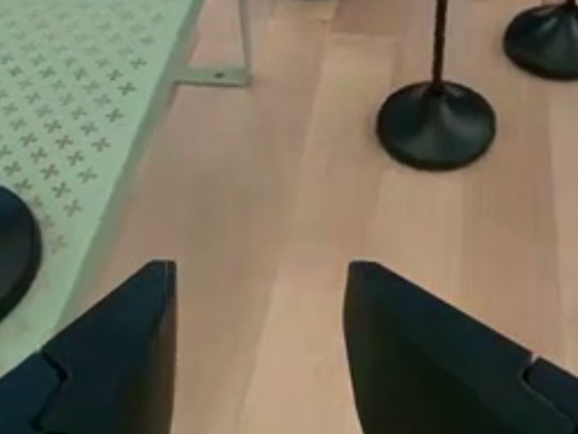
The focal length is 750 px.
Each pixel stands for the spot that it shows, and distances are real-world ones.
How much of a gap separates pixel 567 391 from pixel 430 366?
1.3 cm

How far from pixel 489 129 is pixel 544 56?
76 millimetres

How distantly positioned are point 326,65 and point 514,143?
0.135 m

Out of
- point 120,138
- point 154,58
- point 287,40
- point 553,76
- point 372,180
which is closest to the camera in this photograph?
point 120,138

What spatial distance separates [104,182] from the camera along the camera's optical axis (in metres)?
0.272

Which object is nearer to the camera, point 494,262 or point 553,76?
point 494,262

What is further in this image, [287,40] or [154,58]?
[287,40]

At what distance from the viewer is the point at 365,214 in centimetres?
43.3

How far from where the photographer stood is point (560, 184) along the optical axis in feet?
1.443

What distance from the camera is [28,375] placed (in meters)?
0.068

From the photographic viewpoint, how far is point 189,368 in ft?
1.243

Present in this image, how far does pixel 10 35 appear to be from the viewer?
333 millimetres

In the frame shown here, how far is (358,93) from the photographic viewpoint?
1.630 feet

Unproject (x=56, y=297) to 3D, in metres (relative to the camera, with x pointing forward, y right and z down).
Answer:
(0.241, -0.078, 0.027)

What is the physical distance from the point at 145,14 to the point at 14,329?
6.57 inches

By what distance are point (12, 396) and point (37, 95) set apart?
10.47 inches

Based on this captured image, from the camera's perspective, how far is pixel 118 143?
284mm

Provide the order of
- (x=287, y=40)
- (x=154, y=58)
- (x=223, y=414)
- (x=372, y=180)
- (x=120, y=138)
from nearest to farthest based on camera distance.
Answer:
1. (x=120, y=138)
2. (x=154, y=58)
3. (x=223, y=414)
4. (x=372, y=180)
5. (x=287, y=40)

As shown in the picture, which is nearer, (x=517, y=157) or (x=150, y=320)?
(x=150, y=320)

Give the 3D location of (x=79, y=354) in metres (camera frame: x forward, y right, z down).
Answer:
(0.073, -0.021, 0.014)

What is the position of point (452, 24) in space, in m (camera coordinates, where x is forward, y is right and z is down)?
(0.535, 0.114, -0.137)

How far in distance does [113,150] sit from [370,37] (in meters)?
0.298

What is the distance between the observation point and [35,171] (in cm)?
27.8
